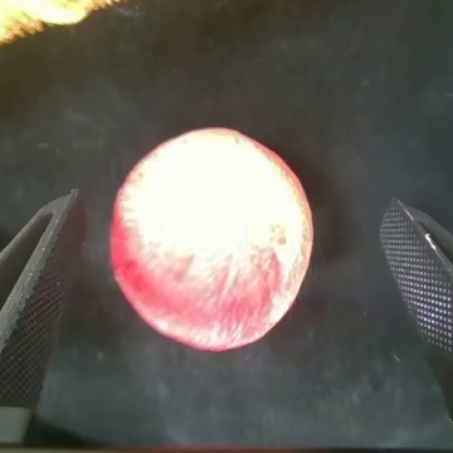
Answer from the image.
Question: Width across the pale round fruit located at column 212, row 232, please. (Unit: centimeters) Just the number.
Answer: 6.1

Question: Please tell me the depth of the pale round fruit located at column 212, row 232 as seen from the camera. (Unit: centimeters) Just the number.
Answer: 11.6

